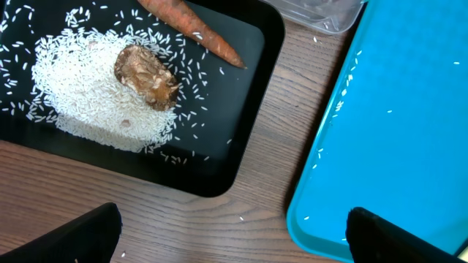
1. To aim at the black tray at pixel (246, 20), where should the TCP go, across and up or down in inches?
0.5 right, 2.7 up
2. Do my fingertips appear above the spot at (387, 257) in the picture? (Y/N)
Y
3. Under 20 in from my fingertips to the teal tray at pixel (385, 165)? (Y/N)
Y
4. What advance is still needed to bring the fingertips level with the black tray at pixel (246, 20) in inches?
7.6
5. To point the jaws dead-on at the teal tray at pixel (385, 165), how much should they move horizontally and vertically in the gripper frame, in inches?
7.1 right, 3.4 down
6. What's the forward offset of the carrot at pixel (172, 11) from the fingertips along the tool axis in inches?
6.7
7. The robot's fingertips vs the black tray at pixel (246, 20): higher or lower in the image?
lower
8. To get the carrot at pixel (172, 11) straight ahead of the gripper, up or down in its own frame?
up
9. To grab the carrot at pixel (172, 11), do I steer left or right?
left
